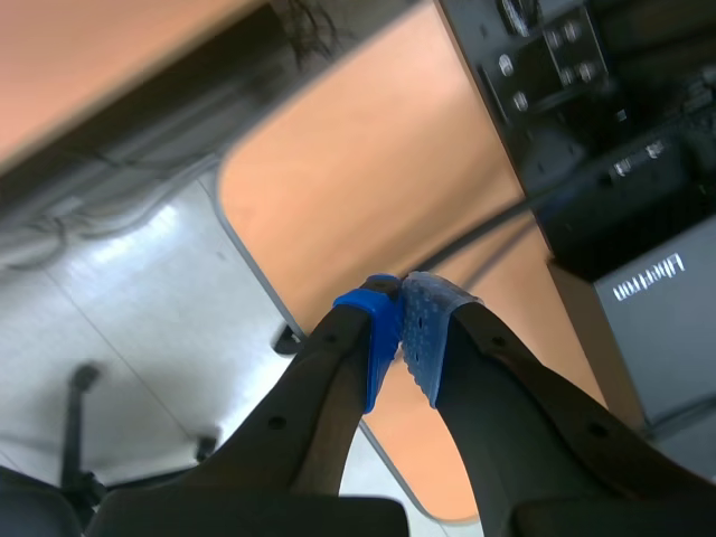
distance from camera to the spot at <437, 213>?
[a] 793mm
[b] 388mm
-> [b]
What distance is the spot at <286, 213> from the camera at?
[a] 251mm
[b] 374mm
-> [b]
Please tell me the depth of the spot at <9, 207> as seen from the camera.
[a] 311mm
[b] 187mm
[c] 864mm
[d] 518mm
-> [d]
Distance of the spot at <424, 402> from the lens?
[a] 234mm
[b] 124mm
[c] 441mm
[d] 66mm
-> [c]
Guess how far the spot at <295, 322> is from the lens.
[a] 592mm
[b] 404mm
-> [b]
Which of the spot at <462, 284> and the spot at <531, 373> is at the greater distance from the camera?
[a] the spot at <462, 284>
[b] the spot at <531, 373>
-> [a]
distance the spot at <9, 207> and the spot at <424, 402>
[a] 62mm
[b] 127mm
[c] 531mm
[d] 260mm
-> [c]
